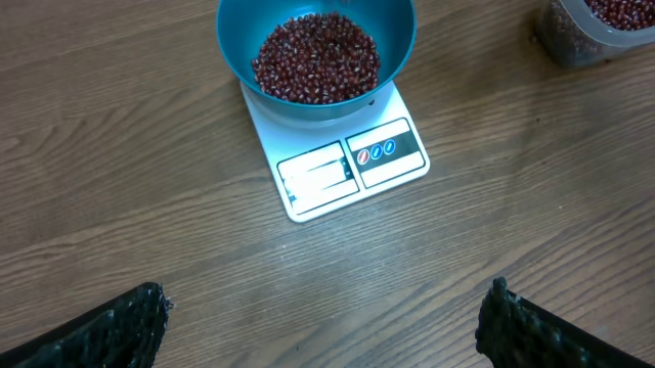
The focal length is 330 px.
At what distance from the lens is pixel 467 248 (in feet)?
1.081

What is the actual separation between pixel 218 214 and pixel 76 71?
9.46 inches

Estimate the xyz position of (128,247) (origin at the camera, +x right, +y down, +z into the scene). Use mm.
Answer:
(-196, 62, 322)

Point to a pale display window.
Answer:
(317, 172)

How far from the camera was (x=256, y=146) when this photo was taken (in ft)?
1.158

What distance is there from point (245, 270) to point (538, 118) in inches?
14.01

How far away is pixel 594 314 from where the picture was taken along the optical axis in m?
0.316

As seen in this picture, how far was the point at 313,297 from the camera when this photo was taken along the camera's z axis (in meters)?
0.314

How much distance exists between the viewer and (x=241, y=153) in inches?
13.79

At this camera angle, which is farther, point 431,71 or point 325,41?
point 431,71

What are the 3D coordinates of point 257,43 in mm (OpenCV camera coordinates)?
(-71, -140, 329)

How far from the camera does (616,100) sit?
1.237 feet

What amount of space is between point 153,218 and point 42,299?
0.120m

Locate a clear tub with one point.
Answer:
(598, 31)

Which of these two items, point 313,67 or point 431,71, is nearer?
point 313,67

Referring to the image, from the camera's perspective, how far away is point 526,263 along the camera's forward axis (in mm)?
327

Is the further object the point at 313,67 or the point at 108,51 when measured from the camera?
the point at 108,51

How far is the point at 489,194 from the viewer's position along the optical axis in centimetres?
34.5

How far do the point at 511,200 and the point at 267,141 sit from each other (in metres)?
0.257
